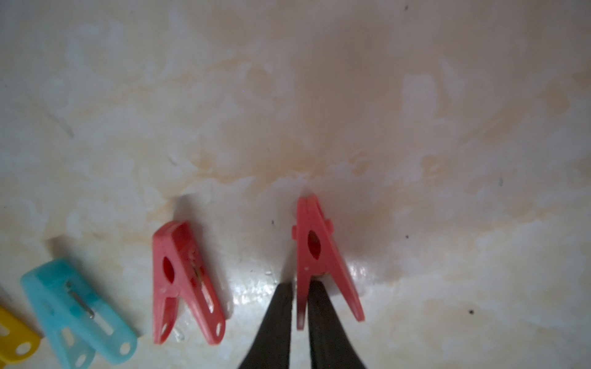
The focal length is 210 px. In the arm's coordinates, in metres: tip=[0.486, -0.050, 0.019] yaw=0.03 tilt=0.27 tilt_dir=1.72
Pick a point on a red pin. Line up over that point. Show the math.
Red pin: pixel (314, 243)
Going straight down, the gripper lands at: (297, 300)
Gap right in the image ≈ 0.007 m
Gap up in the image ≈ 0.031 m
Image right, in the arm's axes = (cos(yaw), sin(yaw)) = (cos(0.03), sin(0.03)) = (1.000, 0.030)
Image up, in the arm's axes = (-sin(yaw), cos(yaw)) = (-0.030, 1.000)
Move = gap right × image right + gap up × image up = 0.007 × (1.000, 0.030) + 0.031 × (-0.030, 1.000) = (0.006, 0.031) m
New position = tip + move = (0.486, -0.050) + (0.006, 0.031) = (0.492, -0.019) m
Length of the move = √(0.006² + 0.031²) = 0.032 m
Lined up already (within 0.02 m)? 0.032 ≥ 0.02, so no
